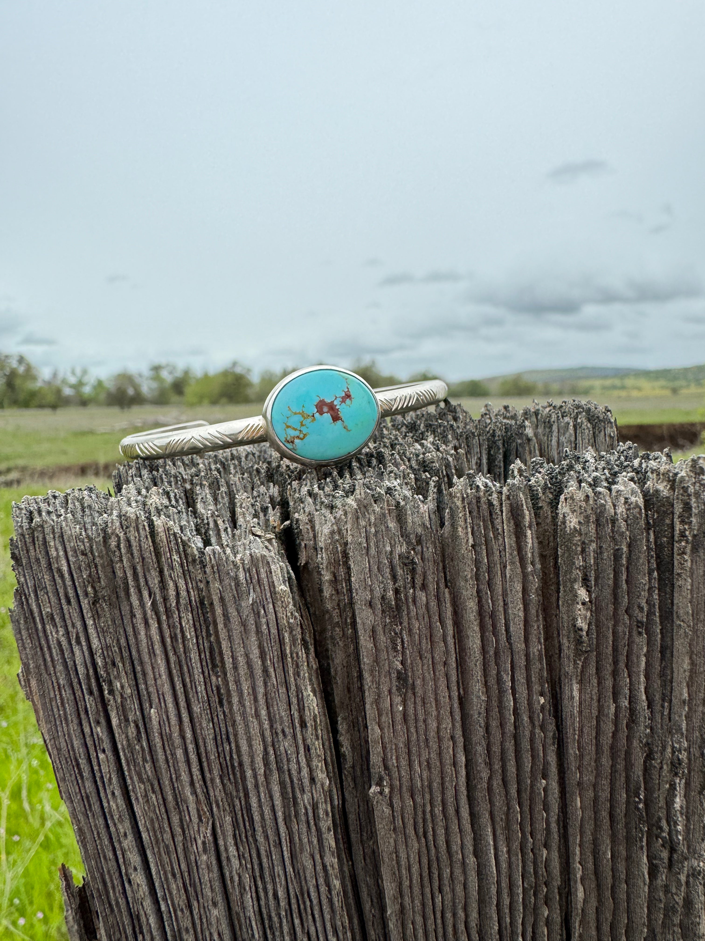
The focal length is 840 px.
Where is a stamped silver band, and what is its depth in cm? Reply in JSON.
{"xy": [261, 429], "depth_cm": 14.8}
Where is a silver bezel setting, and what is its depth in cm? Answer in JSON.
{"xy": [283, 446], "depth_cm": 14.3}
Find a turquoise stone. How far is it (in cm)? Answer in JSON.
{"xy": [323, 415], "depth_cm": 14.1}
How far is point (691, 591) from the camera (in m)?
0.11
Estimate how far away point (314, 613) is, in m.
0.12
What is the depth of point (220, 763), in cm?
12.0
